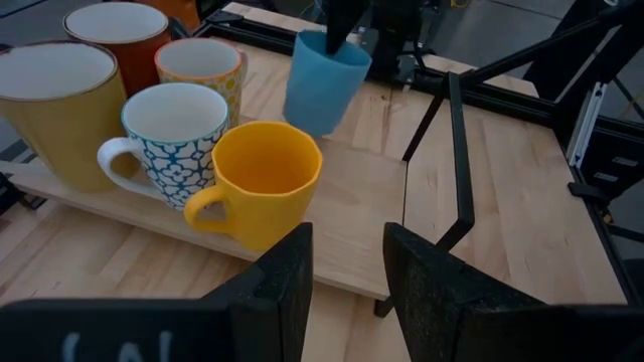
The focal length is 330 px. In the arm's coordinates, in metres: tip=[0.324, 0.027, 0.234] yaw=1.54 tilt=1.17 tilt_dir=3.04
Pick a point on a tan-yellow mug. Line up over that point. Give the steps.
Tan-yellow mug: at (61, 84)
Where the gripper would land: below the image
Gap right in the image ≈ -0.214 m
Gap up in the image ≈ 0.176 m
Image right, in the arm's axes = (cos(yaw), sin(yaw)) = (cos(1.54), sin(1.54)) = (0.031, 1.000)
Image up, in the arm's axes = (-sin(yaw), cos(yaw)) = (-1.000, 0.031)
Move = gap right * image right + gap up * image up = -0.214 * (0.031, 1.000) + 0.176 * (-1.000, 0.031) = (-0.183, -0.209) m
Target = tip + move = (0.324, 0.027) + (-0.183, -0.209) = (0.141, -0.182) m
Distance to move = sqrt((-0.183)^2 + (-0.209)^2) = 0.278 m
Lined up before moving (within 0.02 m)? 0.278 >= 0.02, so no
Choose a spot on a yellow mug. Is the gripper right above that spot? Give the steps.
Yellow mug: at (267, 155)
Where the gripper would land: below the image
Gap right in the image ≈ -0.047 m
Gap up in the image ≈ 0.172 m
Image right, in the arm's axes = (cos(yaw), sin(yaw)) = (cos(1.54), sin(1.54)) = (0.031, 1.000)
Image up, in the arm's axes = (-sin(yaw), cos(yaw)) = (-1.000, 0.031)
Move = gap right * image right + gap up * image up = -0.047 * (0.031, 1.000) + 0.172 * (-1.000, 0.031) = (-0.173, -0.042) m
Target = tip + move = (0.324, 0.027) + (-0.173, -0.042) = (0.151, -0.015) m
Distance to move = sqrt((-0.173)^2 + (-0.042)^2) = 0.178 m
Lined up (within 0.02 m)? 0.178 >= 0.02, so no
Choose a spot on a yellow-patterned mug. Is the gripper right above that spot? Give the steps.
Yellow-patterned mug: at (199, 60)
Where the gripper would land: below the image
Gap right in the image ≈ -0.129 m
Gap up in the image ≈ 0.263 m
Image right, in the arm's axes = (cos(yaw), sin(yaw)) = (cos(1.54), sin(1.54)) = (0.031, 1.000)
Image up, in the arm's axes = (-sin(yaw), cos(yaw)) = (-1.000, 0.031)
Move = gap right * image right + gap up * image up = -0.129 * (0.031, 1.000) + 0.263 * (-1.000, 0.031) = (-0.267, -0.121) m
Target = tip + move = (0.324, 0.027) + (-0.267, -0.121) = (0.057, -0.094) m
Distance to move = sqrt((-0.267)^2 + (-0.121)^2) = 0.293 m
Lined up (within 0.02 m)? 0.293 >= 0.02, so no
